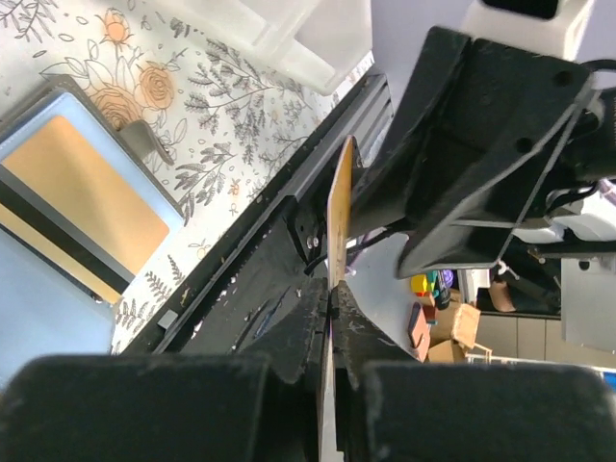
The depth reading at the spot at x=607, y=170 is 23.6 centimeters.
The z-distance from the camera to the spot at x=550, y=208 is 30.6 centimeters.
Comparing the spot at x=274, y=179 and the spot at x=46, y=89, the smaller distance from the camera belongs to the spot at x=46, y=89.
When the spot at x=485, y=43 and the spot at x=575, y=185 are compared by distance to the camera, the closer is the spot at x=485, y=43.
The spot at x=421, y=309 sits 80.5 centimeters from the camera.
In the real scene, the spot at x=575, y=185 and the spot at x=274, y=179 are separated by 25.1 centimeters, point to point.
